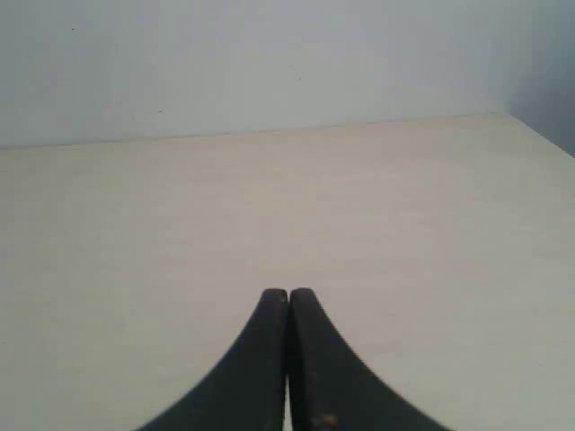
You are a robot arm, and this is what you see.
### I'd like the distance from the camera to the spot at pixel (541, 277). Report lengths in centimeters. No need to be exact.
I'd estimate 40 centimeters.

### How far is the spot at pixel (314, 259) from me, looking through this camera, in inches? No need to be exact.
Looks like 17 inches.

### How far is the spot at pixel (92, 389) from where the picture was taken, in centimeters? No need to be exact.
It's 32 centimeters away.

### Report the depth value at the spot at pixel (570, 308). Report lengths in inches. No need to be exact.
The camera is 15 inches from the spot at pixel (570, 308).

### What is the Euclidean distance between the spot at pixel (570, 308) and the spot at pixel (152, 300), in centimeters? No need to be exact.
The distance is about 35 centimeters.

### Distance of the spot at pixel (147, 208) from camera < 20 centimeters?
no

